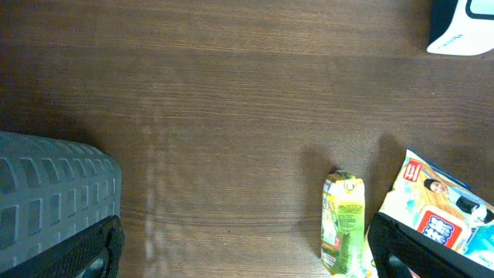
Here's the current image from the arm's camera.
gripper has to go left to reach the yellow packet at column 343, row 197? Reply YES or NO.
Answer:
NO
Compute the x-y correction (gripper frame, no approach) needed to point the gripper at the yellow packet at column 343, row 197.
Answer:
Right by 13 centimetres, down by 14 centimetres.
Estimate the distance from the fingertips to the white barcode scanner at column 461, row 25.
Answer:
roughly 42 centimetres
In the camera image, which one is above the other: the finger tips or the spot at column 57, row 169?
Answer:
The spot at column 57, row 169.
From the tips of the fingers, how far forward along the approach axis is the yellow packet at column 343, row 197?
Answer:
About 19 centimetres.
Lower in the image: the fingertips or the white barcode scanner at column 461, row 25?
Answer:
The fingertips.
